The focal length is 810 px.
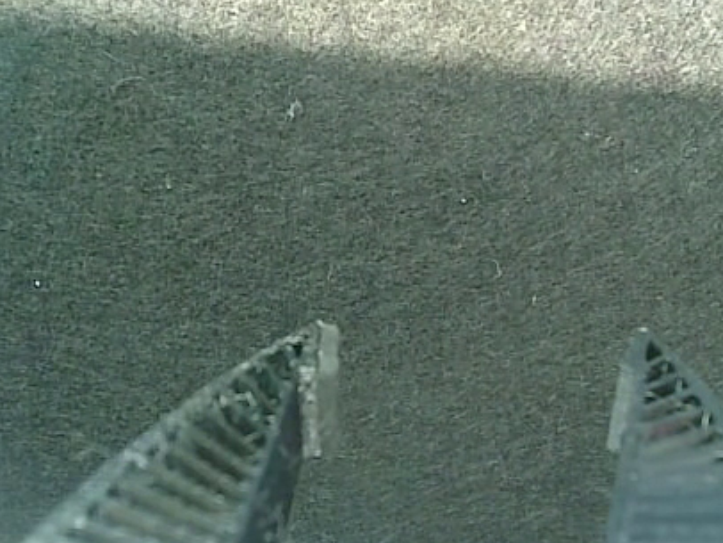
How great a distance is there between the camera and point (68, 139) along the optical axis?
0.672 ft

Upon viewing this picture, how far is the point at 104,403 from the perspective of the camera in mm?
221

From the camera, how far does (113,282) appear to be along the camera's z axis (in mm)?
214

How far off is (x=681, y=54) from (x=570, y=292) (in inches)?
2.67

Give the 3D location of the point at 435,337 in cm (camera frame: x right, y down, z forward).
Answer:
(2.0, 1.8, 22.0)

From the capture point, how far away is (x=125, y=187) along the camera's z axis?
0.21m

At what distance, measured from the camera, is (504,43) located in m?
0.20

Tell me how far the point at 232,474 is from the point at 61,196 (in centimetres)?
13.2

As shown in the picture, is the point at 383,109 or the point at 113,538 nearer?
the point at 113,538

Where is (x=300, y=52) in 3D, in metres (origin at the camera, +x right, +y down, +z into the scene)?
(-0.016, -0.056, 0.202)

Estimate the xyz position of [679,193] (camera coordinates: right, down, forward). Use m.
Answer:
(0.084, -0.021, 0.214)

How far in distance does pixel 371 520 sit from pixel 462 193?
95 mm

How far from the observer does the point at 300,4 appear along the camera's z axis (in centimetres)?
20.0

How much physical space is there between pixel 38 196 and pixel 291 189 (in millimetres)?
65

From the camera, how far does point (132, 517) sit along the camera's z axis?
0.303ft

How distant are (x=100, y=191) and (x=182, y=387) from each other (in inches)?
2.23

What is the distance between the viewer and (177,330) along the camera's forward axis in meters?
0.22

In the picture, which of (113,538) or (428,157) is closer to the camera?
(113,538)

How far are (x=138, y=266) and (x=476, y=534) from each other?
0.394ft

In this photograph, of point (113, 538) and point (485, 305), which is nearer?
point (113, 538)

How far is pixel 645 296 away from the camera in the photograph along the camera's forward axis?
0.22 m
